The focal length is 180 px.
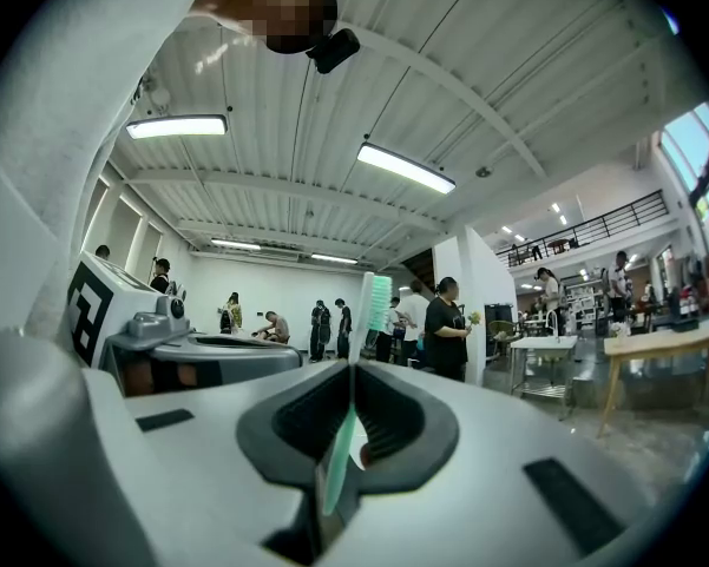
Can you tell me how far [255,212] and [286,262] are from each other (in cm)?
134.0

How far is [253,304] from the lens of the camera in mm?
3400

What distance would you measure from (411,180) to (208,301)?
4321mm

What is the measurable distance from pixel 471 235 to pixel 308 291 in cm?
311.6

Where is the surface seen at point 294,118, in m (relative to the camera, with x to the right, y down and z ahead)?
(-0.479, -1.309, 1.054)

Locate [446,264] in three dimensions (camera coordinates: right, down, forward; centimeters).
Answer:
(148.5, -29.6, 268.3)

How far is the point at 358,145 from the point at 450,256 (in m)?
2.123

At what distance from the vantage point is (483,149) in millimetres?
1209

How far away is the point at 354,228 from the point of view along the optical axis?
254.3 cm

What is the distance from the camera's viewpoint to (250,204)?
1978mm

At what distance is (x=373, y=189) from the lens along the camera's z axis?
1.836m

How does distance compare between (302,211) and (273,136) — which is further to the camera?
(302,211)

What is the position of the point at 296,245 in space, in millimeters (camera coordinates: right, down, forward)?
(-1047, -680, 3089)

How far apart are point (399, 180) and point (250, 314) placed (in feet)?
11.768

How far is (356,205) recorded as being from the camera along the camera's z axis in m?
1.990

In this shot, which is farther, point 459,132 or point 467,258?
point 467,258

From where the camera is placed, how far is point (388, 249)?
125.36 inches

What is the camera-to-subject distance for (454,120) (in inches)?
39.32

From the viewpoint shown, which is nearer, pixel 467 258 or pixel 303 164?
pixel 303 164

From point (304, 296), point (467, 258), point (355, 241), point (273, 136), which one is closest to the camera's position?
point (273, 136)

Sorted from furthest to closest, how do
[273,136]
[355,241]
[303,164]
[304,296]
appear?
1. [304,296]
2. [355,241]
3. [303,164]
4. [273,136]

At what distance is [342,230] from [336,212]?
0.409 meters

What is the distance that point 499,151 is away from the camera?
1.105 metres
